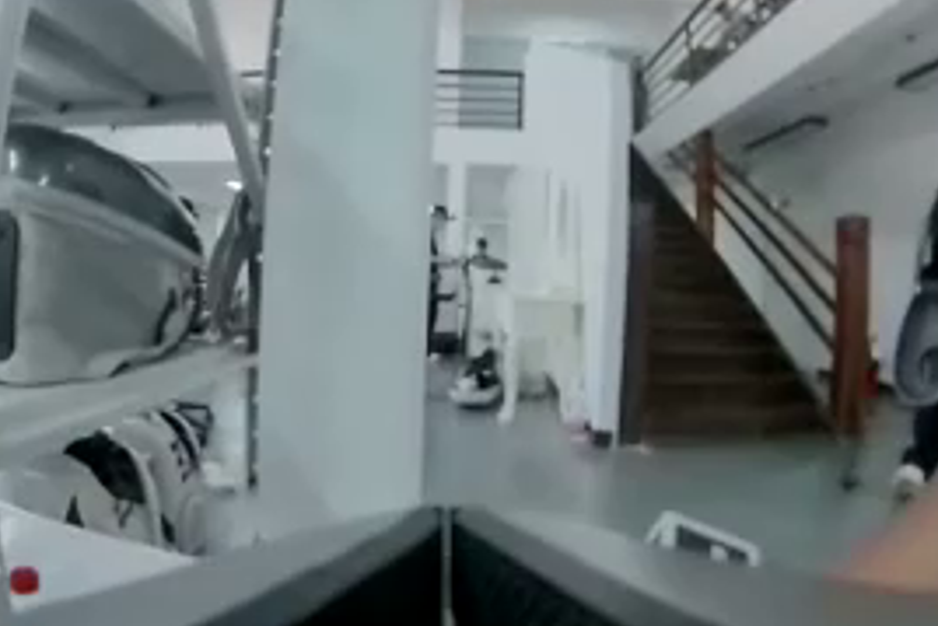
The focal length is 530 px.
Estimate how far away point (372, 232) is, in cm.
66.7
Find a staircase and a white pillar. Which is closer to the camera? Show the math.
Staircase: pixel (719, 372), depth ~ 300.5 cm
White pillar: pixel (351, 145), depth ~ 66.8 cm
Depths: 66.8 < 300.5
Closer to the camera: white pillar
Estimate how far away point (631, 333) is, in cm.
254.1
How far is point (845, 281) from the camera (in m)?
2.618
